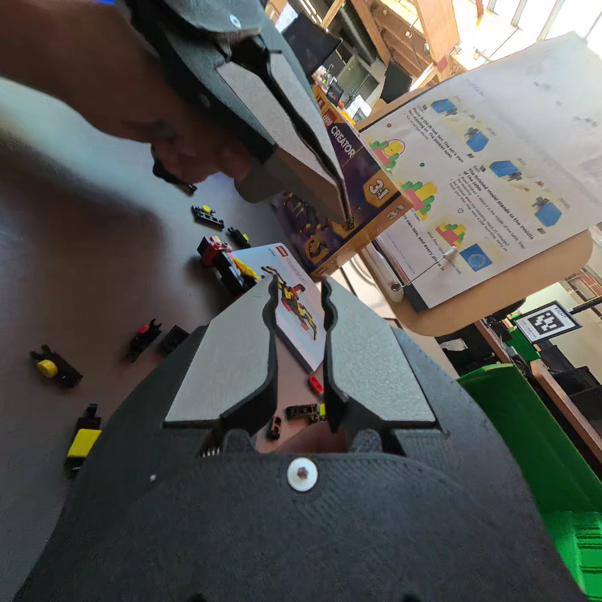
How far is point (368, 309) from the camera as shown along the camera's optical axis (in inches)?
4.12

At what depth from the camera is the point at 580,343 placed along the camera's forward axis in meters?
4.305

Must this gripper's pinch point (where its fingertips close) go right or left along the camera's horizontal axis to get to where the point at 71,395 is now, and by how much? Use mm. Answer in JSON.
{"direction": "left", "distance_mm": 102}

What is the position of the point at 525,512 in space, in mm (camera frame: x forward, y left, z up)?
(48, -43, -40)

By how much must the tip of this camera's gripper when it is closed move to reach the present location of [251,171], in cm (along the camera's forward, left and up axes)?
(0.6, 3.1, 6.8)

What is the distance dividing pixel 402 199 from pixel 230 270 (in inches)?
7.44

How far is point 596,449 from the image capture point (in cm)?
108.9

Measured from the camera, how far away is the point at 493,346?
1317 mm

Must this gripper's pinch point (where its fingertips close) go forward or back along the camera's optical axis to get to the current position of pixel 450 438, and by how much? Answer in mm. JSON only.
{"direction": "back", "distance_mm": 93}

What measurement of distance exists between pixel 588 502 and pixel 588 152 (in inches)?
18.51

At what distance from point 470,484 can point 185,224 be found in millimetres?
244

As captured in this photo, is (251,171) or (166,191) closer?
(251,171)

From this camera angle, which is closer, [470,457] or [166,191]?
[470,457]

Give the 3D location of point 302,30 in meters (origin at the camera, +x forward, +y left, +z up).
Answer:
(1.315, -0.007, 1.406)

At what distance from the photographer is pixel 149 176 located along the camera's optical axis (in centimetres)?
22.5

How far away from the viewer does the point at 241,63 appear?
145 millimetres

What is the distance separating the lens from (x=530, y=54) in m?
0.384

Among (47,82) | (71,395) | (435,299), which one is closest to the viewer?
(71,395)

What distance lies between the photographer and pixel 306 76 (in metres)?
1.193

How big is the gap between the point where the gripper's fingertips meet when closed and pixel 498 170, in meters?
0.348

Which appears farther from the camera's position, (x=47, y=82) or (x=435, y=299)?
(x=435, y=299)

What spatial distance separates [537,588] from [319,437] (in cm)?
7.2

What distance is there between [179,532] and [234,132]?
14.7 centimetres

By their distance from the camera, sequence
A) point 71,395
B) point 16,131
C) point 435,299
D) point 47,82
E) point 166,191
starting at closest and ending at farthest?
1. point 71,395
2. point 47,82
3. point 16,131
4. point 166,191
5. point 435,299

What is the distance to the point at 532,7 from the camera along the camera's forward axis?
4629mm

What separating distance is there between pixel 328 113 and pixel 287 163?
230 mm

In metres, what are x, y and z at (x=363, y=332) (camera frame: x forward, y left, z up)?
(0.092, -0.023, -0.012)
